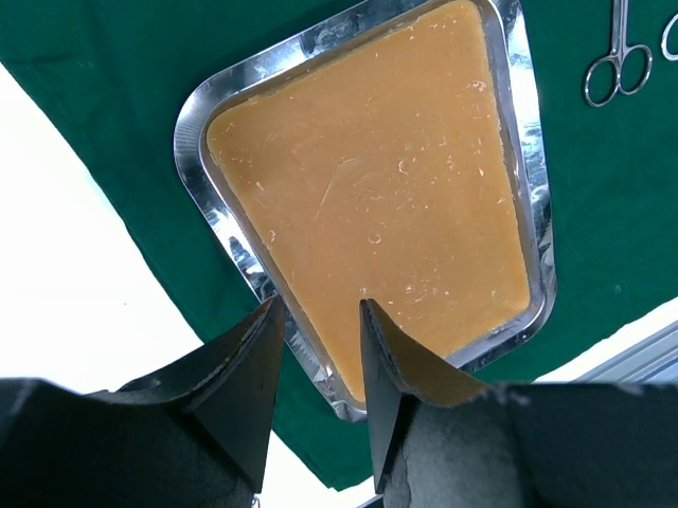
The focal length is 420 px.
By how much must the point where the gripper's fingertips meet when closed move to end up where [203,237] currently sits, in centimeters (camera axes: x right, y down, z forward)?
(-6.5, -2.8, 6.9)

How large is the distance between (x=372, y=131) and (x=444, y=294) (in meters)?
0.127

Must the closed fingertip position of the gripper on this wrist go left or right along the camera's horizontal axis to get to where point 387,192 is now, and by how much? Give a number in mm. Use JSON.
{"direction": "right", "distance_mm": 34}

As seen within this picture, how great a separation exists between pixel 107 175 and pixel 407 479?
190mm

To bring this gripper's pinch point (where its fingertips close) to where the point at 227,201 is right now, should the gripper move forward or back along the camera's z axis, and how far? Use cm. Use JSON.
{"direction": "forward", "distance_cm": 6.0}

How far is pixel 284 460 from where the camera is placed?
1.064 ft

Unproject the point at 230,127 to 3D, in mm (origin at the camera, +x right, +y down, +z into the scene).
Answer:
(-51, -63, 201)

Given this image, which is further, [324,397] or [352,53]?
[324,397]

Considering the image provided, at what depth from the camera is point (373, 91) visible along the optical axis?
0.214 meters

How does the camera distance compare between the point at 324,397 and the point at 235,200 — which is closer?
the point at 235,200

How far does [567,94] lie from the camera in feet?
0.825

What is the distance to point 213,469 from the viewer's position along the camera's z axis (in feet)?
0.223

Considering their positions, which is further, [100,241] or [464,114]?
[464,114]

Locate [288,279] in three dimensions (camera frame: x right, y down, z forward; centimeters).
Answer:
(-2.8, 1.3, 24.7)

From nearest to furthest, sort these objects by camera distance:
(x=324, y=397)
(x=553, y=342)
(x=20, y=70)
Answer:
1. (x=20, y=70)
2. (x=324, y=397)
3. (x=553, y=342)

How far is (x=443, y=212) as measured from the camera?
0.851 feet

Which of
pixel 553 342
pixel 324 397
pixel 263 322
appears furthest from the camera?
pixel 553 342

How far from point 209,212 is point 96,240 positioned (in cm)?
6.2

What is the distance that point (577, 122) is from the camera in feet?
0.858

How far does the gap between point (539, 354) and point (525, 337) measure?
44 millimetres

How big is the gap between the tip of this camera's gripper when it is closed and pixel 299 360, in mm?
120

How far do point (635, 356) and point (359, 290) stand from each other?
322 millimetres

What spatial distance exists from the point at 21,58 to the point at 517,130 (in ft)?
0.798

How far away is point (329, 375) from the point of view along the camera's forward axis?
0.915 feet

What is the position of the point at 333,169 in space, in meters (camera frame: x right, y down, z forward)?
(-0.002, -0.048, 0.226)

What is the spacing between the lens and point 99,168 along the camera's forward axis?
0.192 meters

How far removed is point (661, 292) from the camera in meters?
0.363
